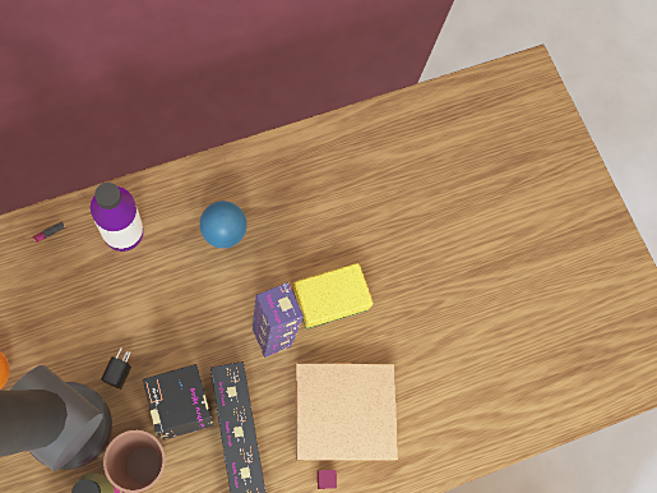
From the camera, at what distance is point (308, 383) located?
103.2 cm

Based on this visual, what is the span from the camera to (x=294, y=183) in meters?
1.142

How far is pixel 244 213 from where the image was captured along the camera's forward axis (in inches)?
42.48

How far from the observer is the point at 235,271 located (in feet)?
3.589

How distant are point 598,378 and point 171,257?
0.598 meters

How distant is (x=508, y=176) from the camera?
118.2 centimetres

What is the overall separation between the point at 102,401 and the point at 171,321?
0.457 feet

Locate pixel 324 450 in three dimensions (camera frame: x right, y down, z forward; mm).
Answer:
(-5, 255, 1010)

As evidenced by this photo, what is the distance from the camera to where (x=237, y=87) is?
1.500 m

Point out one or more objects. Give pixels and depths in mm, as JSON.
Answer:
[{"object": "plug", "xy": [118, 371], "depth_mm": 999}, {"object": "sponge", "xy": [332, 295], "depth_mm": 1062}]

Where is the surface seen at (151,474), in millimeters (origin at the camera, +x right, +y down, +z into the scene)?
(-223, 286, 999)

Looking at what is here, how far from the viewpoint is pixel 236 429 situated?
99.5 centimetres

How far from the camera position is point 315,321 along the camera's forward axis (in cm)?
105.0
